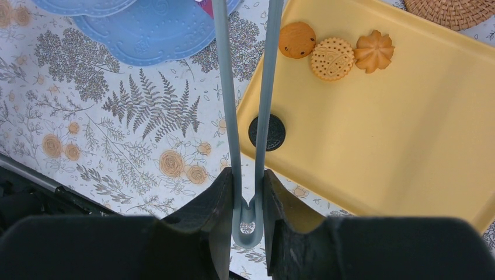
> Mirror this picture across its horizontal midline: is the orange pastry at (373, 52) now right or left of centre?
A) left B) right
B
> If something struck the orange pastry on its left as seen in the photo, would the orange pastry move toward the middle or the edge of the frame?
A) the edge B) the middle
A
